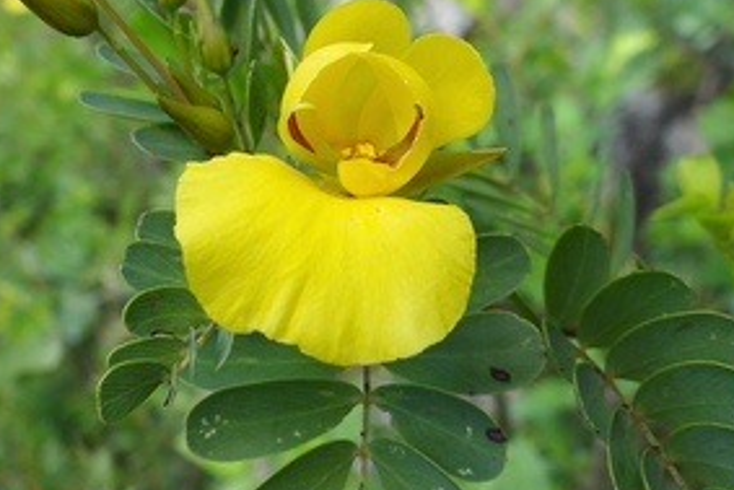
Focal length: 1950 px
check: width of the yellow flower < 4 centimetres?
Yes.
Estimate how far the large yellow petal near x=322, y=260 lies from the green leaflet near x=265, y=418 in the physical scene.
2.5 centimetres.
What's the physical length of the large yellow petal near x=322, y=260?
2.3 centimetres.
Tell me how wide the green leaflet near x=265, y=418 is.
0.6 centimetres.
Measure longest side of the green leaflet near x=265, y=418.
1.6 centimetres.
